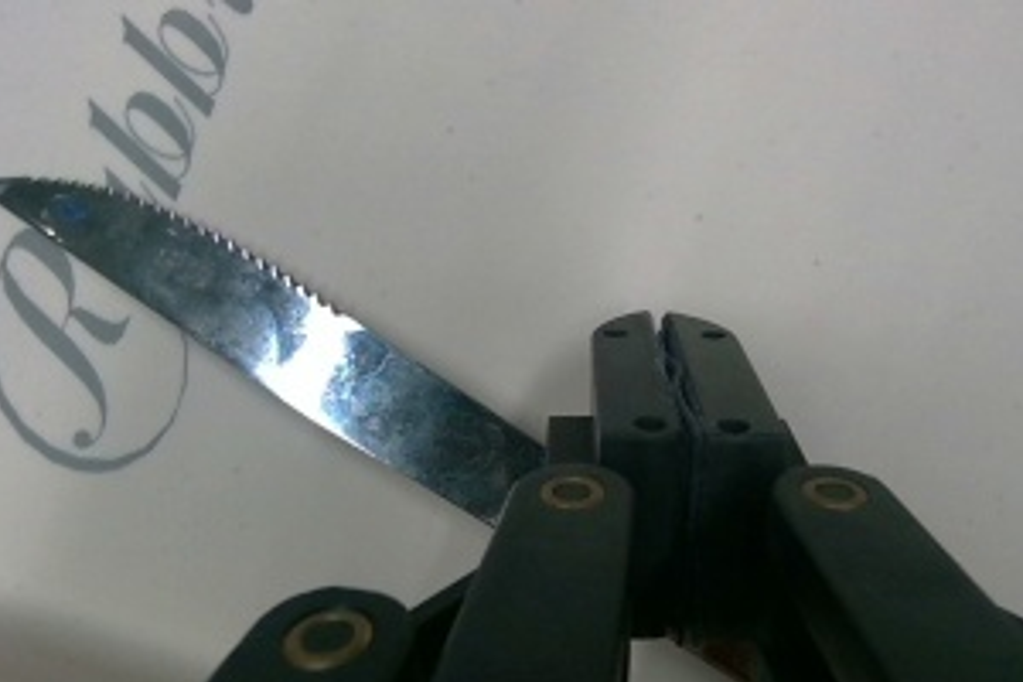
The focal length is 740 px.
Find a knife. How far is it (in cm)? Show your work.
Pixel: (243, 308)
Edge pixels: (236, 365), (293, 280)
Size in the image = √((293 - 236)² + (365 - 280)²) = 102 px
Physical size ≈ 1.5 cm
Depth = focal length · physical size / size in the image = 740 · 1.5 / 102 = 10.9 cm
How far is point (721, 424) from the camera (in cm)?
8.1
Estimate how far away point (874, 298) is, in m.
0.110
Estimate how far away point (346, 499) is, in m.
0.108
